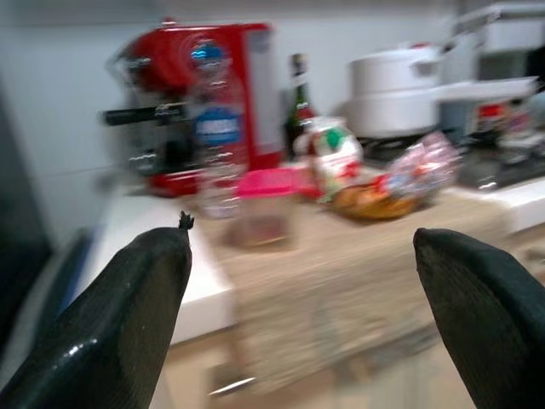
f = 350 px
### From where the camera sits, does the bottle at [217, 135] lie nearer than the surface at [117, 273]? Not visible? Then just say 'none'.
No.

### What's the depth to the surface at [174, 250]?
Approx. 84 mm.

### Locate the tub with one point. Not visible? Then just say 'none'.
[265, 209]

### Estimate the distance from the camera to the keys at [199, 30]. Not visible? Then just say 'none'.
none

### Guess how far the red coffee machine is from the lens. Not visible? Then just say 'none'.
Approx. 617 mm.

